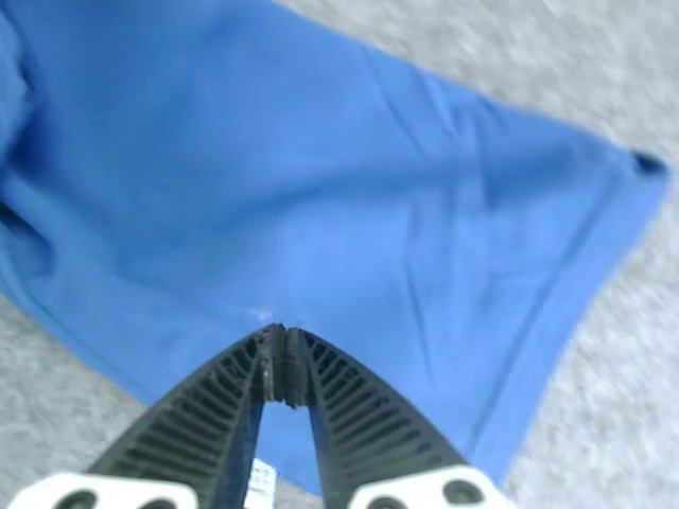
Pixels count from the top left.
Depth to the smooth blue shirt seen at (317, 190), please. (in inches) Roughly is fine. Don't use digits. eight inches
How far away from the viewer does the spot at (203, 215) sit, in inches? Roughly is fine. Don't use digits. eight inches
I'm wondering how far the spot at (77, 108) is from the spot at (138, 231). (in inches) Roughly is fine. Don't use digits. two inches
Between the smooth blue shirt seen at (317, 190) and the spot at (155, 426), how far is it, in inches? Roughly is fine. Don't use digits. five inches
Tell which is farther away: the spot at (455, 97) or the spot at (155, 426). the spot at (455, 97)
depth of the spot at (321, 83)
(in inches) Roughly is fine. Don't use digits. eight inches
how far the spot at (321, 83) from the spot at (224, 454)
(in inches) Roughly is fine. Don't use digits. six inches
